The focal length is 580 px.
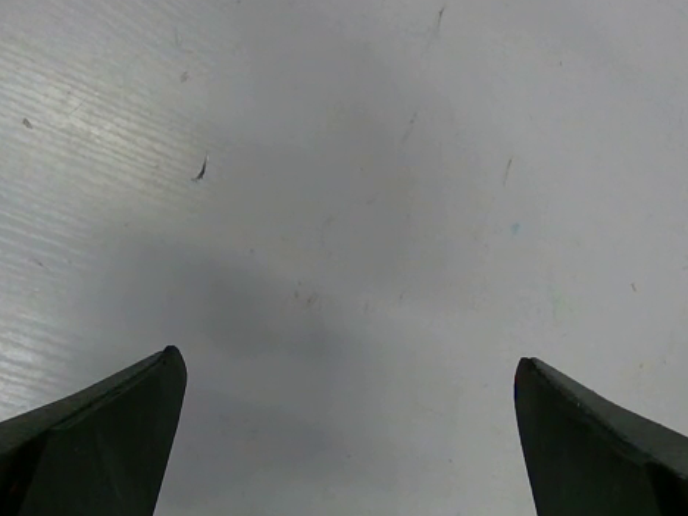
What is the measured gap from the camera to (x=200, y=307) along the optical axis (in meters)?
0.268

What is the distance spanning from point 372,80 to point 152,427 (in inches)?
8.31

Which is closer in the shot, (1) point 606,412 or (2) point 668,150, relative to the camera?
(1) point 606,412

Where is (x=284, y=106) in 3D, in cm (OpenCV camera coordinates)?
(-2.7, -7.0, 27.4)

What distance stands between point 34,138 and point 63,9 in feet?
0.173

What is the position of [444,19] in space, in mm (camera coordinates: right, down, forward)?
(52, -121, 299)

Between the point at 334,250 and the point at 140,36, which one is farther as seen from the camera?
the point at 334,250

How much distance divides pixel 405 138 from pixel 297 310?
0.103 metres

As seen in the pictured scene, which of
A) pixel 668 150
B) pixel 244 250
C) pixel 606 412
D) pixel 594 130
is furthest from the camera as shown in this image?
pixel 668 150

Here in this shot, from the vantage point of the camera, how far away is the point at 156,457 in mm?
130

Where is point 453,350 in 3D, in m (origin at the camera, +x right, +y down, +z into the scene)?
(0.062, 0.052, 0.319)

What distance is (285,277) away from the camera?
28.1 centimetres

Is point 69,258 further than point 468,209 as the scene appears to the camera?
No

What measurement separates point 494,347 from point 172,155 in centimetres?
20.2

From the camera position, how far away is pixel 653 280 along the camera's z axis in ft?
1.212

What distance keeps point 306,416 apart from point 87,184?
14.9 cm

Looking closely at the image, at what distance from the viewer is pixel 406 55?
29.4cm

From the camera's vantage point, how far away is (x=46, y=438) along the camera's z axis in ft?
0.291

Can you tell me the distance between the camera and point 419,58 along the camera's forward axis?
296 mm

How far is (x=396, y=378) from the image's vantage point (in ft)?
1.008

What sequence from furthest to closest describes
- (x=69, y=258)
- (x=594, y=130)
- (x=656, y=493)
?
(x=594, y=130), (x=69, y=258), (x=656, y=493)

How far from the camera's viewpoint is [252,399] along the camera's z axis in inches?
11.03

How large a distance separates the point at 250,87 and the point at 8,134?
0.100 meters
